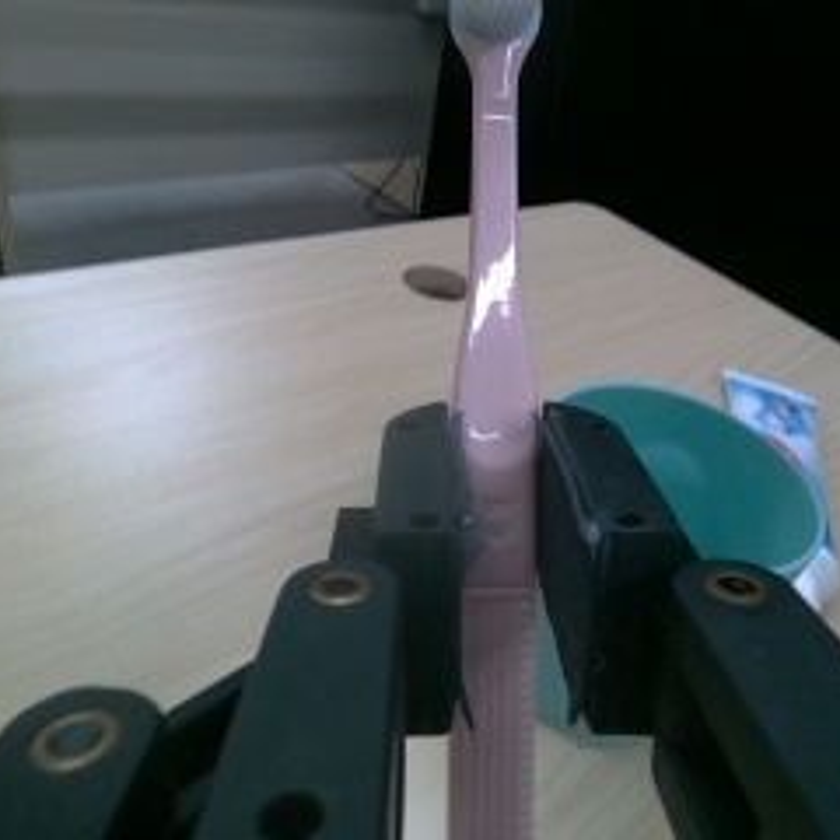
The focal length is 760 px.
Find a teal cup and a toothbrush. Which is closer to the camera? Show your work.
Teal cup: at (736, 488), depth ≈ 25.7 cm
Toothbrush: at (488, 635), depth ≈ 9.9 cm
Comparison: 9.9 < 25.7
Closer to the camera: toothbrush
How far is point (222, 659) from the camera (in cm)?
25.9
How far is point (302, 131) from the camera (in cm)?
158.2
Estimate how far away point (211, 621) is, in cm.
27.0
